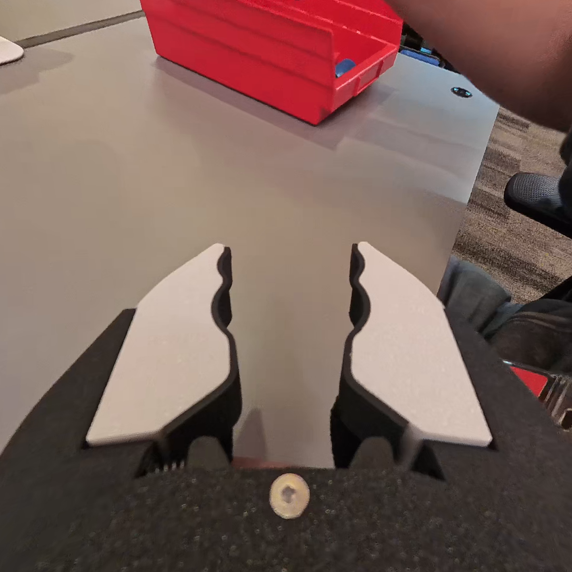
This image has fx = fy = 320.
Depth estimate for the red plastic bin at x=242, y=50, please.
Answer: around 36.5 cm
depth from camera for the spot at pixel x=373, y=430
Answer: around 7.0 cm
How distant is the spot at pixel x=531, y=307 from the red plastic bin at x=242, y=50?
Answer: around 43.0 cm
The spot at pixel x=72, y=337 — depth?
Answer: around 21.4 cm
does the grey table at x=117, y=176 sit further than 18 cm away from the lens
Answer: yes
